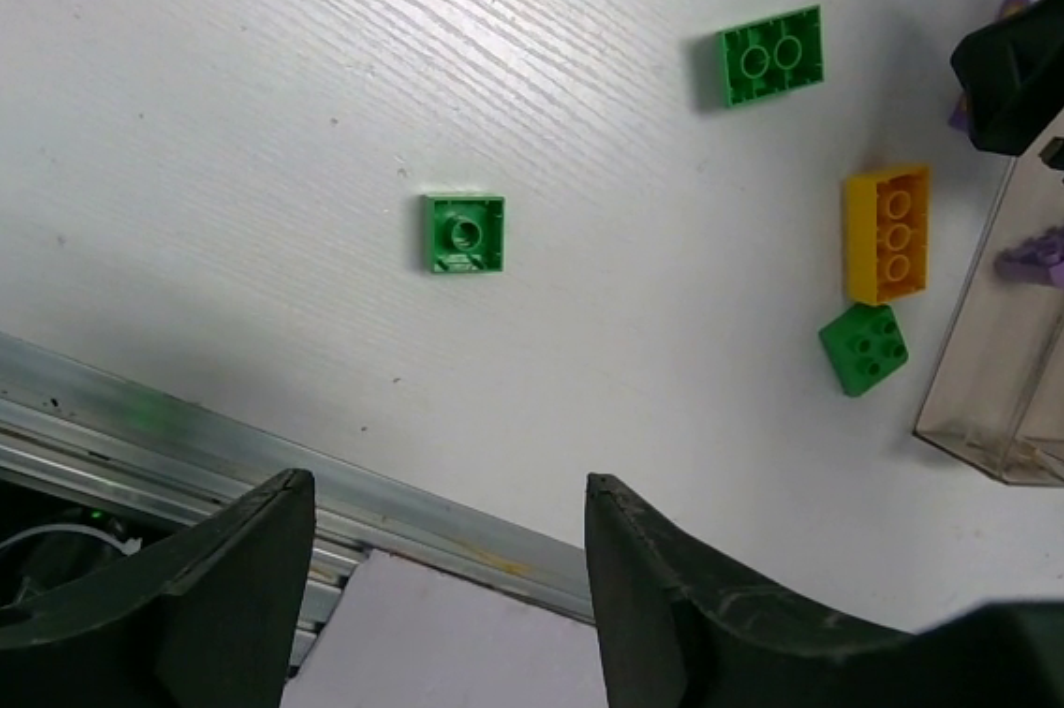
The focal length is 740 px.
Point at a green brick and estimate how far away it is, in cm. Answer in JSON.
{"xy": [772, 57], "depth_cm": 31.6}
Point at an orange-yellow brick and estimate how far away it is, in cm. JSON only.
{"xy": [885, 201], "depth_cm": 35.6}
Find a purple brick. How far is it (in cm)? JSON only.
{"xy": [1051, 259], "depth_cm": 38.3}
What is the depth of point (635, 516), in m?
0.116
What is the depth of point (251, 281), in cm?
31.7
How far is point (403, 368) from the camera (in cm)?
34.7
